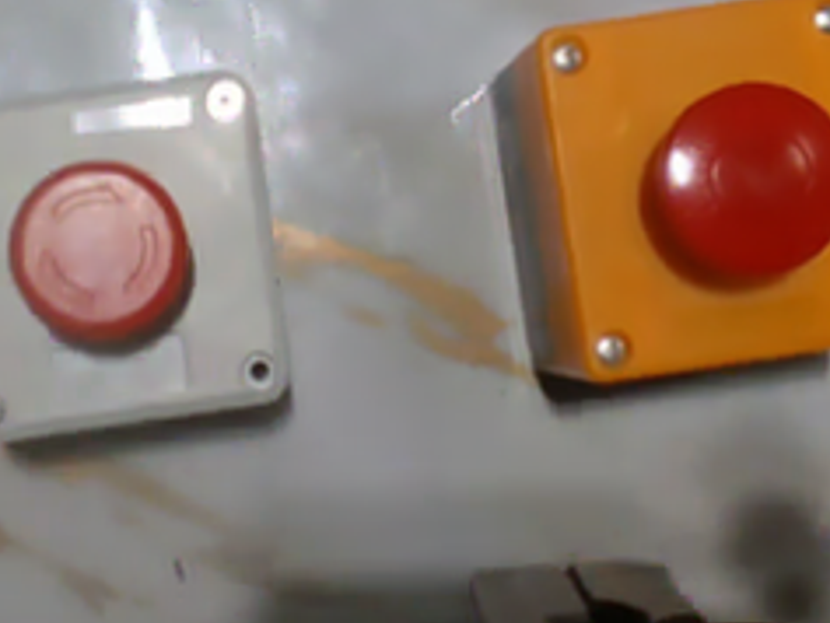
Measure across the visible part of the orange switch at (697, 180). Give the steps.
Physical size ≈ 7.6 cm
Edges: (672, 14), (725, 360)
Apparent size = √((725 - 672)² + (360 - 14)²) = 350 px
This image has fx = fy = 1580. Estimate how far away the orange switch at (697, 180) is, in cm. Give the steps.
Depth = focal length · physical size / apparent size = 1580 · 7.6 / 350 = 34.3 cm
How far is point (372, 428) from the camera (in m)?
0.402
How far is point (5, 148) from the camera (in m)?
0.333
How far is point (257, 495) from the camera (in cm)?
40.0
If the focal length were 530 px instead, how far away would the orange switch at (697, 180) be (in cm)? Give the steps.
Depth = focal length · physical size / apparent size = 530 · 7.6 / 350 = 11.5 cm
